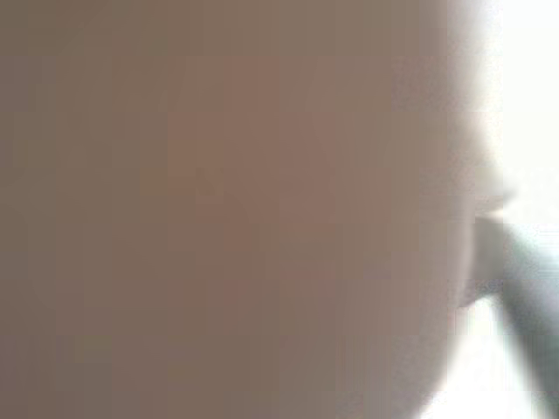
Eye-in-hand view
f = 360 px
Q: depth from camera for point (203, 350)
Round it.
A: That's 4 in.
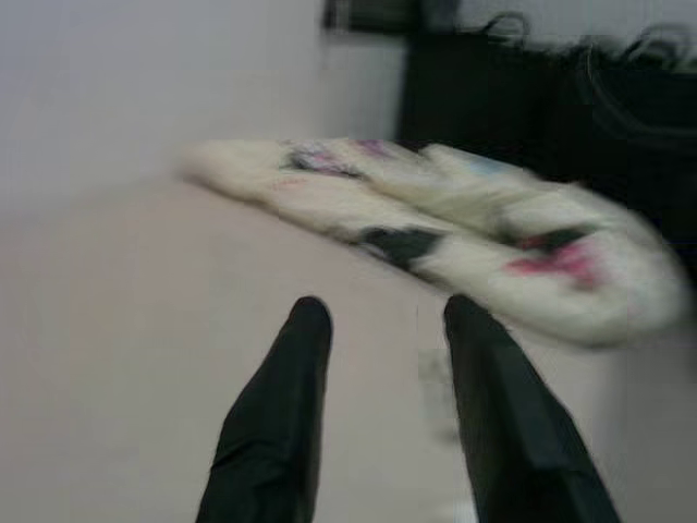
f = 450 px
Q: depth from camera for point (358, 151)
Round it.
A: That's 44 in.
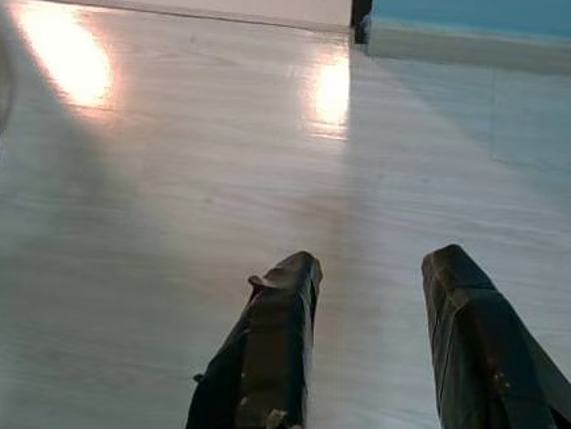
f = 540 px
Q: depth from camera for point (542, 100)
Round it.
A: That's 31 in.
